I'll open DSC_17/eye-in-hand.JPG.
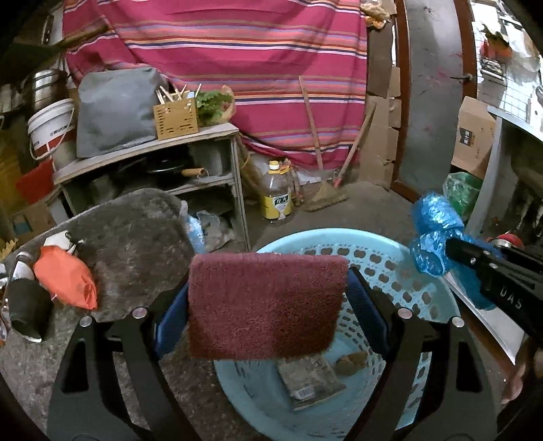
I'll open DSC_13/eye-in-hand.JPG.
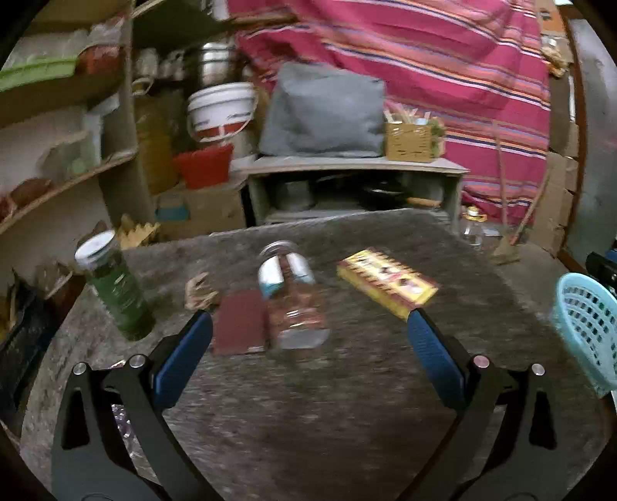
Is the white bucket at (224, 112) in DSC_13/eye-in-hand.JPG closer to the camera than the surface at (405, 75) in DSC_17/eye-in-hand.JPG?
Yes.
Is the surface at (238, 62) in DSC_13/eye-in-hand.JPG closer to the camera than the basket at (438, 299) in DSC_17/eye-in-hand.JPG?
No.
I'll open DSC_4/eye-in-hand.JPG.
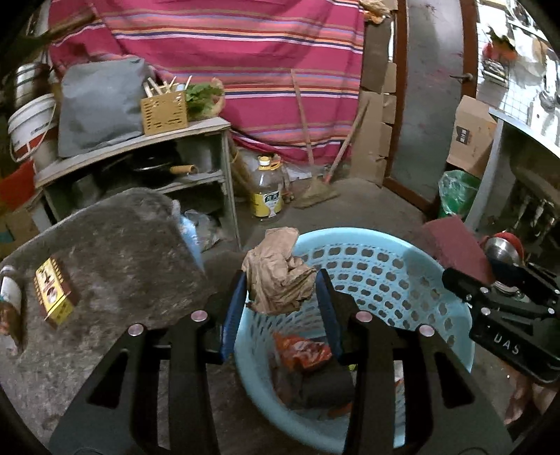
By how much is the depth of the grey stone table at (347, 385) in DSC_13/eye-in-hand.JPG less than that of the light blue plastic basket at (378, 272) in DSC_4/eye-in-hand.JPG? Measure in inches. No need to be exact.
4
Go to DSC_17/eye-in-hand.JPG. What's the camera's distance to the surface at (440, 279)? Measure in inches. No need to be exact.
7
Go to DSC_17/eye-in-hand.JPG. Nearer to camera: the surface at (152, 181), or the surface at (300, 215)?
surface at (152, 181)
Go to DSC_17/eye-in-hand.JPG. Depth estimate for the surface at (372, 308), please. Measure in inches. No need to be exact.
3
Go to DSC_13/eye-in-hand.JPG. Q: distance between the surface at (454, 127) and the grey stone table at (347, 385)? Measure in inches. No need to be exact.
50
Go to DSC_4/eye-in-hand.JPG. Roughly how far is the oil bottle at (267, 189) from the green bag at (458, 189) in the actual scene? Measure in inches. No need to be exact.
35
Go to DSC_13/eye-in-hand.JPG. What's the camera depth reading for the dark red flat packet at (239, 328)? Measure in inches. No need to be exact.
9
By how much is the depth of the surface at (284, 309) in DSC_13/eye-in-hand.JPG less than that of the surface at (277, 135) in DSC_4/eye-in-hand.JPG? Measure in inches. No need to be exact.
38
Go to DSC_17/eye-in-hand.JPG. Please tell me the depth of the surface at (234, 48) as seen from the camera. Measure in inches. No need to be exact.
32
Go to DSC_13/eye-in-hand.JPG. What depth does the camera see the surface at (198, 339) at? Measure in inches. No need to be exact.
3
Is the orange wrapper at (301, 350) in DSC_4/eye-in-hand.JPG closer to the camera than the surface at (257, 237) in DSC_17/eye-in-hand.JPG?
Yes.
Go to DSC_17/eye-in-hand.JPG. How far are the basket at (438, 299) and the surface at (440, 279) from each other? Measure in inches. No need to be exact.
1
